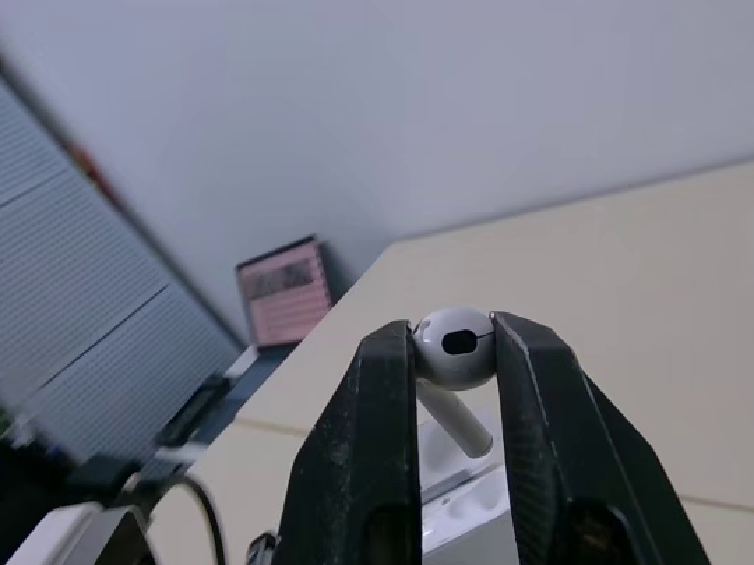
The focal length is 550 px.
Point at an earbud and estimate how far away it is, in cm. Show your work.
Position in the image: (455, 338)
Edges: (452, 307), (455, 389)
Size in the image = √((455 - 452)² + (389 - 307)²) = 82 px
Actual size ≈ 1.5 cm
Depth = focal length × actual size / size in the image = 550 × 1.5 / 82 = 10.1 cm
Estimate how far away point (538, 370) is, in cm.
7.6
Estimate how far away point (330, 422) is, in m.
0.073
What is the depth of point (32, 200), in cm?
118.4
